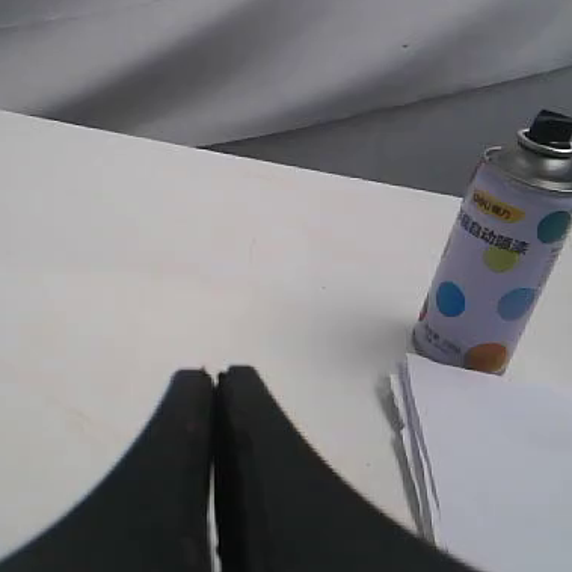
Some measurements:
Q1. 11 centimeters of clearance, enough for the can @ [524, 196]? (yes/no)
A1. yes

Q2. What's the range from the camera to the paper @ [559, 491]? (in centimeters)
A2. 36 centimeters

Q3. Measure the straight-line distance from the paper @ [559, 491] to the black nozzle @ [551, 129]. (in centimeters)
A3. 18 centimeters

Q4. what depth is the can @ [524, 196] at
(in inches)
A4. 16 inches

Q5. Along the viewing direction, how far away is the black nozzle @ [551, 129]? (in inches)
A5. 16 inches

